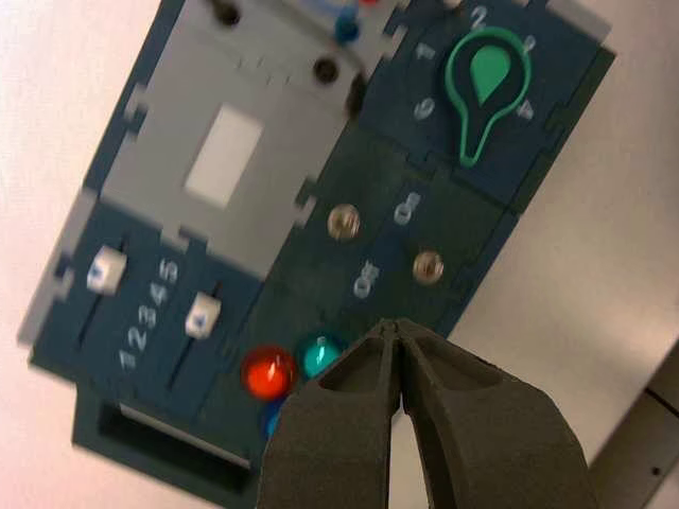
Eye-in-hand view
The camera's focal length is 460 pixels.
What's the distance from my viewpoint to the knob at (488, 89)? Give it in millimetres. 219
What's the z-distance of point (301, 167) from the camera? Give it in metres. 0.249
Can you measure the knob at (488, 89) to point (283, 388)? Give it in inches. 7.8
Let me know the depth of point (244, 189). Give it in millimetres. 253
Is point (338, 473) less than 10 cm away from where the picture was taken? yes
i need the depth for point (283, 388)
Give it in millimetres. 272
